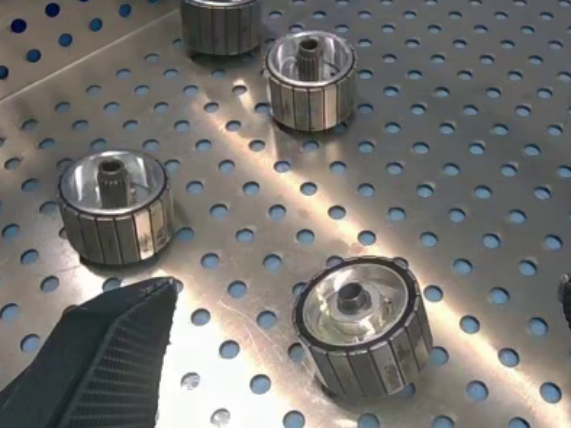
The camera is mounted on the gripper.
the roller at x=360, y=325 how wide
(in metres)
It's about 0.036 m across.

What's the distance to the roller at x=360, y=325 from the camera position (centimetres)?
Close to 16.5 cm.

